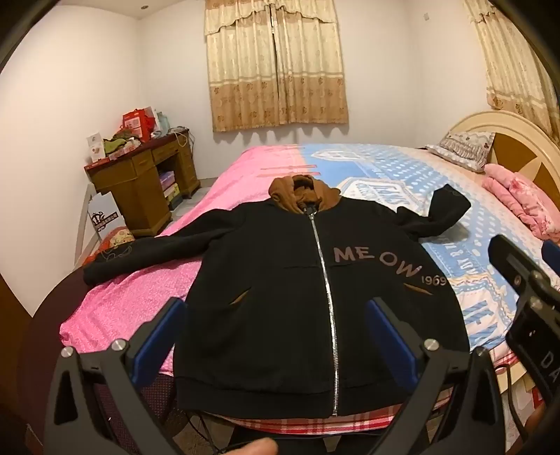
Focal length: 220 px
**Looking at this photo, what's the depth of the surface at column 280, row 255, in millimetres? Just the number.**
422

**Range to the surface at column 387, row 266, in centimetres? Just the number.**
36.0

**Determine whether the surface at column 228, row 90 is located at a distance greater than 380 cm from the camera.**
no

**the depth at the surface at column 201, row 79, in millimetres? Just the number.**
1747

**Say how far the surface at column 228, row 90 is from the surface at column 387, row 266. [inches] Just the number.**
88.6

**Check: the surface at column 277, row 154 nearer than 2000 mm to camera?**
yes

